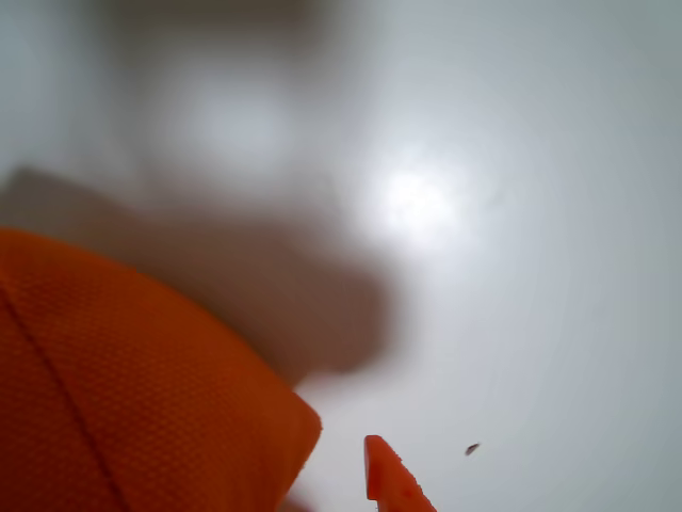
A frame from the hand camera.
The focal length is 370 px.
How far from the camera would you say point <287, 27> is?

63 mm

Work out how far point <443, 243> is from point <598, 305>.

42 mm

Find which of point <598, 305> and point <114, 82> lies farther from the camera.

point <598, 305>

Which of the two, point <594, 348> or point <423, 159>, is further from the camera?

point <594, 348>

please estimate depth for point <443, 243>

82 mm

depth from camera for point <432, 322>

93 mm

Kindly provide the distance between point <594, 348> and point <114, 82>.

123 mm

